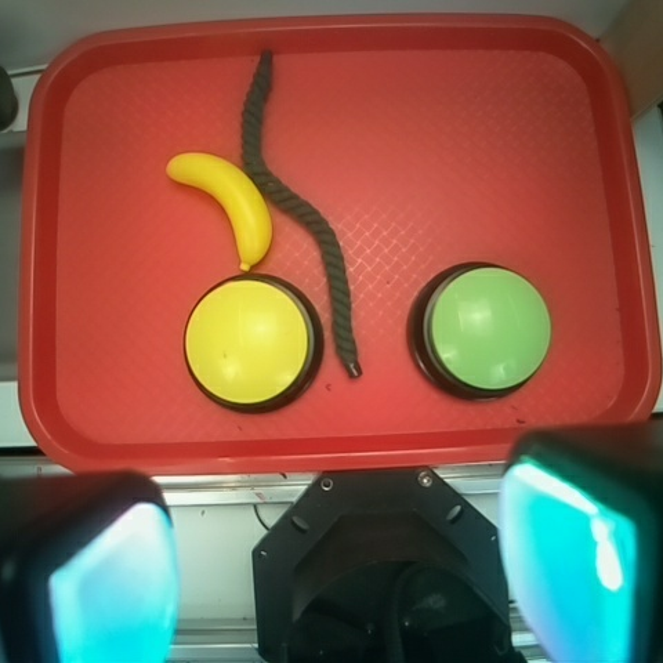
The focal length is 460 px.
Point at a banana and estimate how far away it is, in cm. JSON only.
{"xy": [229, 200], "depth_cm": 29.4}
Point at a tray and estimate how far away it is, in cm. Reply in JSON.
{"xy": [73, 399], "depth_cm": 29.9}
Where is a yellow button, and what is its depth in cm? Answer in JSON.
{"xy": [253, 341], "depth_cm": 26.4}
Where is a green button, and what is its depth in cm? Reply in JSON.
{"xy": [488, 329], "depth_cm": 27.4}
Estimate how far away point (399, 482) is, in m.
0.29
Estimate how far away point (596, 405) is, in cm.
30.7
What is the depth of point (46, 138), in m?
0.31
